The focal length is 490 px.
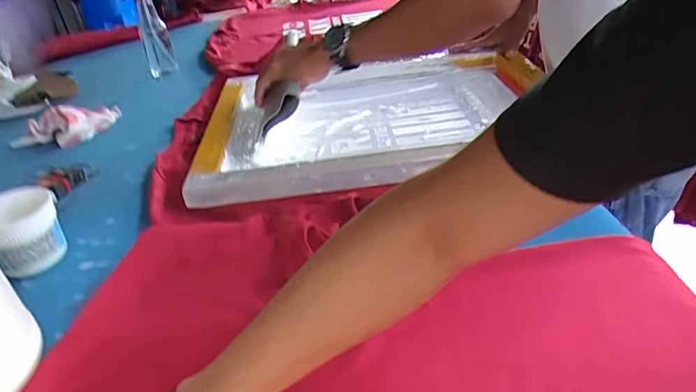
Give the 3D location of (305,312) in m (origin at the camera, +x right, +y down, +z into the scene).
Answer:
(-0.029, 0.080, 0.335)

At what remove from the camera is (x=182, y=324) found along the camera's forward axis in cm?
49.5

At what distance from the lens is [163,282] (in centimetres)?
53.6

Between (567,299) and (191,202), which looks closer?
(567,299)

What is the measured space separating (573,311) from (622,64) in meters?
0.263

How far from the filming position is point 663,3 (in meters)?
0.242

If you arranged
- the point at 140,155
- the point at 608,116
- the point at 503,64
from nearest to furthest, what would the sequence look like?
the point at 608,116 → the point at 140,155 → the point at 503,64

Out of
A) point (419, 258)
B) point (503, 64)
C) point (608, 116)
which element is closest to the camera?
point (608, 116)

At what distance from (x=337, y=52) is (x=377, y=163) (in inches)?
6.45

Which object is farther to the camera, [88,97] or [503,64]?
[88,97]

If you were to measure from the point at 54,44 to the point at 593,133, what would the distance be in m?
1.475

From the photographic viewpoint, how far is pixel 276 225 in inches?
23.18

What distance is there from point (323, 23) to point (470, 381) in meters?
1.222

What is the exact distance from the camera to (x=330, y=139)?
814 mm

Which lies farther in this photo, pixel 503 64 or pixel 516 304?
pixel 503 64

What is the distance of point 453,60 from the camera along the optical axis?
3.320ft

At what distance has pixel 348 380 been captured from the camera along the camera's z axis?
1.311ft

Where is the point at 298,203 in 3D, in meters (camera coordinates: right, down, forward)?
(-0.064, 0.010, 0.633)

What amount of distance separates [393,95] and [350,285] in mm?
652

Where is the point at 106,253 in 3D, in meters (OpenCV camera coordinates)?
(-0.304, 0.072, 0.616)

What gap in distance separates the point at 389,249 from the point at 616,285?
27.9 cm

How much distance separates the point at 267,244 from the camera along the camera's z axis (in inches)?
20.84

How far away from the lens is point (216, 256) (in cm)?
55.6
